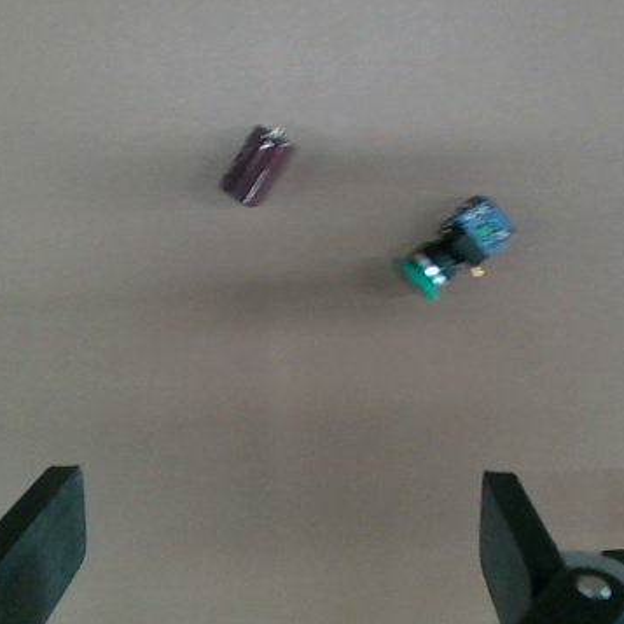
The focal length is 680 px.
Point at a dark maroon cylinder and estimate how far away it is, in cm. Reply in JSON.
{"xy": [264, 156], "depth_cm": 46.4}
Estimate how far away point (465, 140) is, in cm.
48.4
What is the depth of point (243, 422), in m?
0.523
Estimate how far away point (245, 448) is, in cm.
52.7
